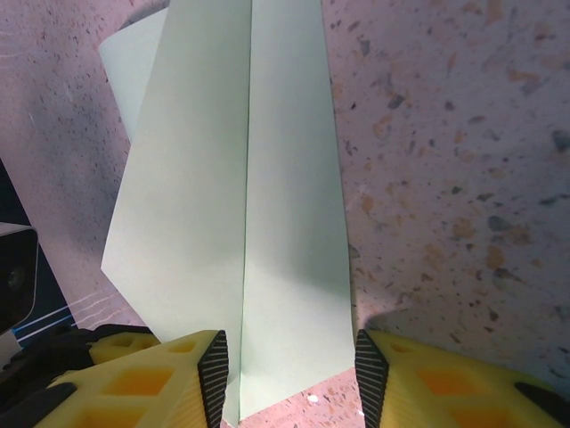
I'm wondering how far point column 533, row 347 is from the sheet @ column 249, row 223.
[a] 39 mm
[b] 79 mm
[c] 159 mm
[b]
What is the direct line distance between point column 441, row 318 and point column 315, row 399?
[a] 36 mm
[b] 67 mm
[b]
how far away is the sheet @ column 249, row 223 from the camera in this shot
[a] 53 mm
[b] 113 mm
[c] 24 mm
[b]
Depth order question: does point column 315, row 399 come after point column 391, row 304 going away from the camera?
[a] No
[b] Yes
[b]
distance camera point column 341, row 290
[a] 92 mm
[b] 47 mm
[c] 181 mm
[a]
